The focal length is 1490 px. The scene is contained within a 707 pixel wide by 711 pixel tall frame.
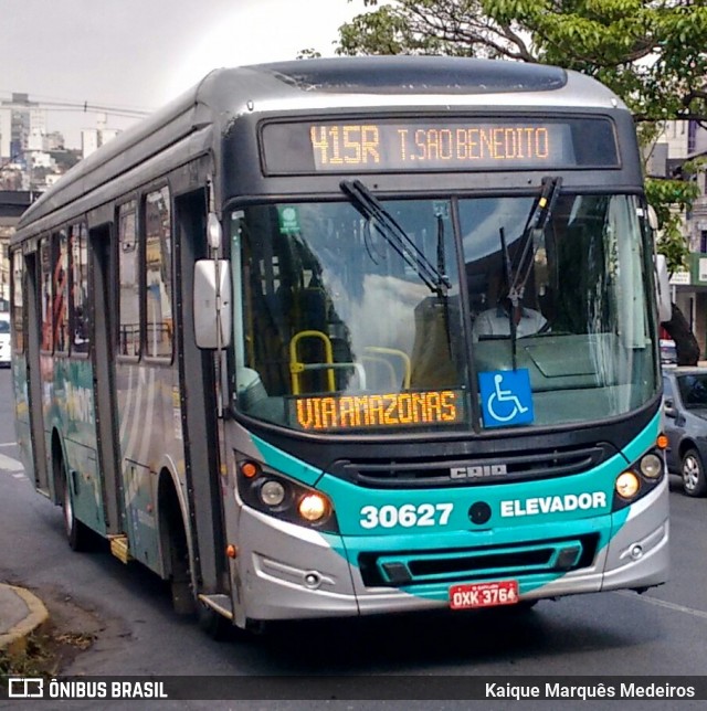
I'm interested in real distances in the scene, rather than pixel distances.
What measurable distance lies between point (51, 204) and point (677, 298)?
1819 inches

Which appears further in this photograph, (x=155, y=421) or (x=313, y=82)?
(x=155, y=421)

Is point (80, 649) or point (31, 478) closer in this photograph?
point (80, 649)

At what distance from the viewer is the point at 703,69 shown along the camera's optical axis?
62.4 ft

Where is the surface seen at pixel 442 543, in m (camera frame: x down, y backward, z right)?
(0.94, -7.46, 0.44)

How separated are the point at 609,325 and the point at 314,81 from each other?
203 cm

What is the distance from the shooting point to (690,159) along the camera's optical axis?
75.9 feet

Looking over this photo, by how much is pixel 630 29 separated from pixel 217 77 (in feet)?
39.2

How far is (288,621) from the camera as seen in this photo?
8.24m

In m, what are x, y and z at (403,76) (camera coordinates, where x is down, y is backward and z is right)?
(-1.50, -8.03, 0.27)

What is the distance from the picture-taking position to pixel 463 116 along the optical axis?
7.92 m

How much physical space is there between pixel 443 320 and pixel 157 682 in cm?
249

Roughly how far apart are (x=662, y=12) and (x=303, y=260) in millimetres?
12704

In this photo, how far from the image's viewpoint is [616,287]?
26.3ft

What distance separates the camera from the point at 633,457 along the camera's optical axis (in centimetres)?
784

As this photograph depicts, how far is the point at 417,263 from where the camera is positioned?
7.58 metres

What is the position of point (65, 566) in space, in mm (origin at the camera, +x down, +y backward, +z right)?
(1789, -12633, -2433)

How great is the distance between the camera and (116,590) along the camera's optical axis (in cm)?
1138

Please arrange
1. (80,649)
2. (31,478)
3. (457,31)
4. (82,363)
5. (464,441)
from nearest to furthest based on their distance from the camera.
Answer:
(464,441)
(80,649)
(82,363)
(31,478)
(457,31)

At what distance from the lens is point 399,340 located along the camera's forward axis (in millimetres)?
7562

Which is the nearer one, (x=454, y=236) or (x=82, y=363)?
(x=454, y=236)

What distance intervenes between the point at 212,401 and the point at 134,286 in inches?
76.9

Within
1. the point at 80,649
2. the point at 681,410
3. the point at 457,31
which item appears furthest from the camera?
the point at 457,31
